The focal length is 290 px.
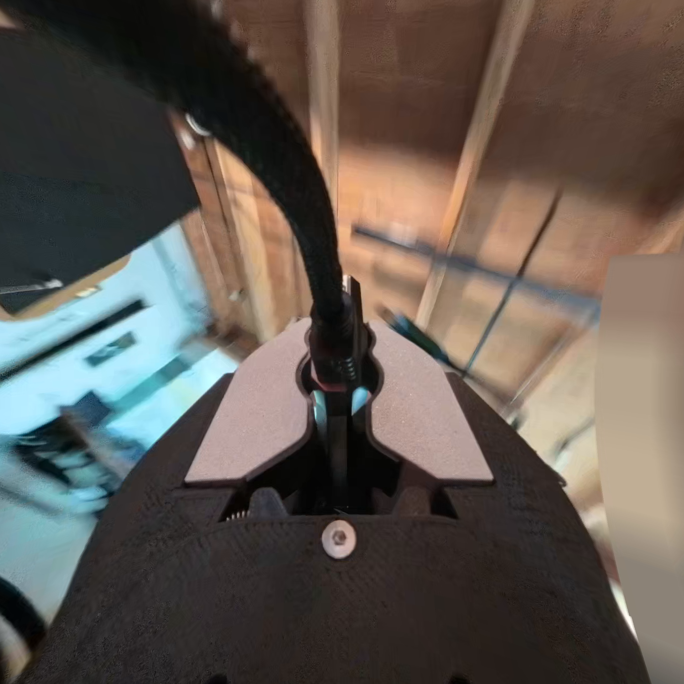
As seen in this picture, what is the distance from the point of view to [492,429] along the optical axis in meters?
0.074

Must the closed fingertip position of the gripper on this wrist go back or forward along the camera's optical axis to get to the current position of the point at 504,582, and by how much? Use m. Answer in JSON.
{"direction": "back", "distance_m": 0.099}

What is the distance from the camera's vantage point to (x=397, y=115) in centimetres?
222.6

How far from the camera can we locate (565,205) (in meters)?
2.017

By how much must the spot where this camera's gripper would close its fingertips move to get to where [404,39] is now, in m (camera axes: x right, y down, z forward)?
(0.417, -2.021, 1.780)

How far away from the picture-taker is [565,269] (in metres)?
2.266

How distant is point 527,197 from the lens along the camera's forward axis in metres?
2.115

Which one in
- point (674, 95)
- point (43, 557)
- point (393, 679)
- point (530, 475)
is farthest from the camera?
point (43, 557)

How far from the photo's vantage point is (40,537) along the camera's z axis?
218.4 centimetres

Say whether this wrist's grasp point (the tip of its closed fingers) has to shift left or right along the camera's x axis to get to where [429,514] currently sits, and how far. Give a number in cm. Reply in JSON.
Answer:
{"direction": "right", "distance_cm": 1.8}

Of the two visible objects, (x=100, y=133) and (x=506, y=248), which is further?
(x=506, y=248)

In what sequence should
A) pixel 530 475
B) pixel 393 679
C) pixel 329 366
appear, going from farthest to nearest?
pixel 329 366
pixel 530 475
pixel 393 679

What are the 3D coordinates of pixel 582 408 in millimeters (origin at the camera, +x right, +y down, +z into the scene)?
(2459, 684, 2937)

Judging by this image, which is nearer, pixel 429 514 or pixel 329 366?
pixel 429 514

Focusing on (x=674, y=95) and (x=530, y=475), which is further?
(x=674, y=95)

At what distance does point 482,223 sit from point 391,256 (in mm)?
925

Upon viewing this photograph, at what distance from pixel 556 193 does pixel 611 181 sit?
0.280 meters

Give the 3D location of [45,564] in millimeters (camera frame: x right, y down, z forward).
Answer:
(-2100, 1574, 2034)

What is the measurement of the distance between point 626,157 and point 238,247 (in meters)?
4.132

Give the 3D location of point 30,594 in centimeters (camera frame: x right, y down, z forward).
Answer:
(-191.3, 155.0, 176.2)

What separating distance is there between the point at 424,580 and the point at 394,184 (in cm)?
294.3

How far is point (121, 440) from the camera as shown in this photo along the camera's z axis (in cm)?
322.6

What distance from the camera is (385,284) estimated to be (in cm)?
333.9

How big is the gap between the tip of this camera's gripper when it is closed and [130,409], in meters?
6.082

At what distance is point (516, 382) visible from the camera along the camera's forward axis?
3.188 meters

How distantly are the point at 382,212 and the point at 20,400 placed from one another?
17.083 feet

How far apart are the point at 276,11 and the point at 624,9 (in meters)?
2.258
